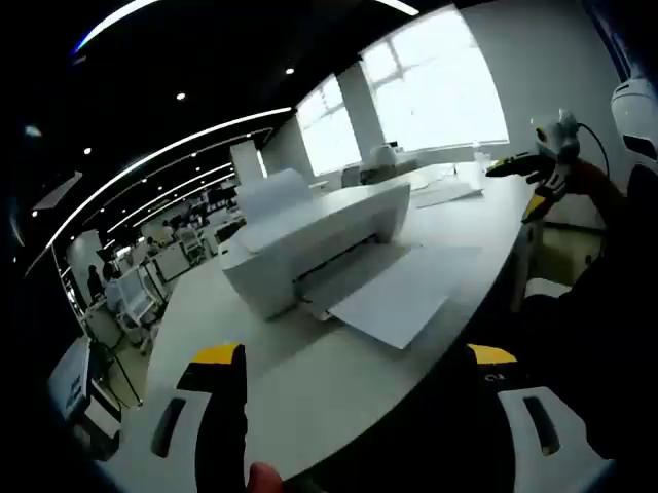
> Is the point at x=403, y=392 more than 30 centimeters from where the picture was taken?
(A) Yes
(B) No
(B) No
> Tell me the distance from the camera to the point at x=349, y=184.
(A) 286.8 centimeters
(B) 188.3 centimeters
(A) 286.8 centimeters
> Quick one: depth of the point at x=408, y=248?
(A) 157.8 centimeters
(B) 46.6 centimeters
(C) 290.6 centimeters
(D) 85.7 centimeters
(B) 46.6 centimeters
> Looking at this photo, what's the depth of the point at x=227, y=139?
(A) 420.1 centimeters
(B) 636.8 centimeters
(A) 420.1 centimeters
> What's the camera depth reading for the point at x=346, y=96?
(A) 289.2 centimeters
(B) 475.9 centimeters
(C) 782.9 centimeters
(A) 289.2 centimeters
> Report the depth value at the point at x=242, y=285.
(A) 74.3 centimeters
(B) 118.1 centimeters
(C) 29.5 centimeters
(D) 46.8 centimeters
(C) 29.5 centimeters
